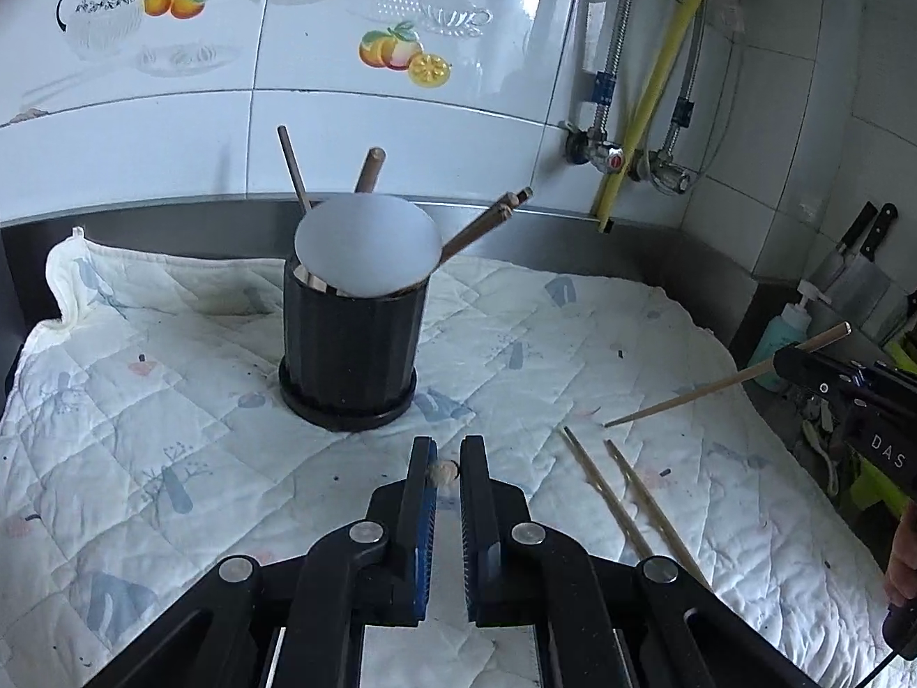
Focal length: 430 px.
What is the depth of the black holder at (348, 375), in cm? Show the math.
True size: about 9.6 cm
Edges: (285, 340), (414, 355)
Size in the image = sqrt((414 - 285)^2 + (355 - 340)^2) = 130 px
Depth = focal length * true size / size in the image = 430 * 9.6 / 130 = 31.8 cm
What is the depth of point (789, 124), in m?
0.427
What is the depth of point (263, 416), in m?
0.301
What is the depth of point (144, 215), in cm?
33.1
